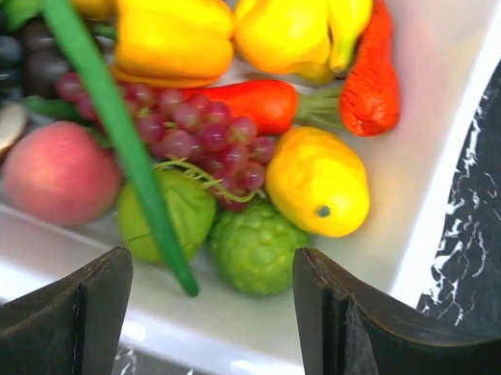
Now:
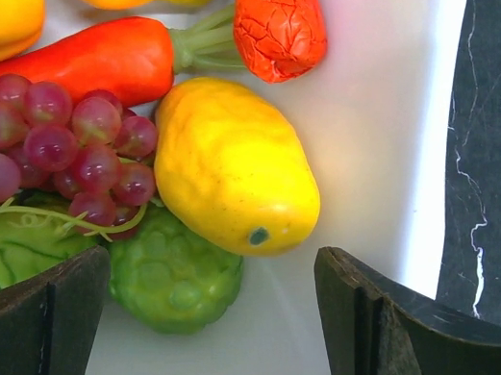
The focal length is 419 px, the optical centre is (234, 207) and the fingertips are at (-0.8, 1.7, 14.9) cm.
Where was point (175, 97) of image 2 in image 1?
[290, 132]
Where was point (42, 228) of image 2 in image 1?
[193, 182]
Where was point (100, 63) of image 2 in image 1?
[250, 102]
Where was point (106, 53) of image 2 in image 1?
[255, 97]
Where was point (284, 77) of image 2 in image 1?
[364, 133]
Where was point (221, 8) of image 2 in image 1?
[334, 87]
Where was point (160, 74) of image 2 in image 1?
[284, 117]
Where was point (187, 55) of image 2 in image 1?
[304, 111]
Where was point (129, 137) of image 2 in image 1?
[255, 148]
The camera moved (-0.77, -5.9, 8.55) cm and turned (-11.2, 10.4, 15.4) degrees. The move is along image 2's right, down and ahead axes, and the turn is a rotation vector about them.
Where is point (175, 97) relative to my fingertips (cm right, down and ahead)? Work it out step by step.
Same point in image 1: (290, 132)
Lens distortion: small
With the camera's turn undone = (290, 132) rotated by (11.2, -10.4, -15.4) degrees = (181, 42)
Parallax in y = 42 − 97 = -55 px
Pixels from centre = 42 − 207 = -165 px
Depth = (focal length × move down − pixels from centre × move ahead) ÷ parallax = (419 × (-5.9) − (-165) × 8.55) ÷ (-55) = (-2472.1 − (-1410.75)) ÷ (-55) = -1061.35 ÷ (-55) = 19.3 cm
Right of the camera = (x − centre x) × depth ÷ focal length = (175 − 234) × 19.3 ÷ 419 = -2.7 cm
Down from the camera = (y − centre y) × depth ÷ focal length = (97 − 207) × 19.3 ÷ 419 = -5.1 cm
From the fingertips = (right, down, depth) − fingertips = (-2.7, -5.1, 19.3) − (-0.8, 1.7, 14.9) = (-1.9, -6.8, 4.4) cm
Between the fingers? no
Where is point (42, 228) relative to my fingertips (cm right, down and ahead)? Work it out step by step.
Same point in image 1: (193, 182)
Lens distortion: small
With the camera's turn undone = (193, 182) rotated by (11.2, -10.4, -15.4) degrees = (95, 119)
Parallax in y = 119 − 228 = -109 px
Pixels from centre = 119 − 207 = -88 px
Depth = (focal length × move down − pixels from centre × move ahead) ÷ parallax = (419 × (-5.9) − (-88) × 8.55) ÷ (-109) = (-2472.1 − (-752.4)) ÷ (-109) = -1719.7 ÷ (-109) = 15.8 cm
Right of the camera = (x − centre x) × depth ÷ focal length = (42 − 234) × 15.8 ÷ 419 = -7.2 cm
Down from the camera = (y − centre y) × depth ÷ focal length = (228 − 207) × 15.8 ÷ 419 = 0.8 cm
From the fingertips = (right, down, depth) − fingertips = (-7.2, 0.8, 15.8) − (-0.8, 1.7, 14.9) = (-6.4, -0.9, 0.9) cm
Between the fingers? no
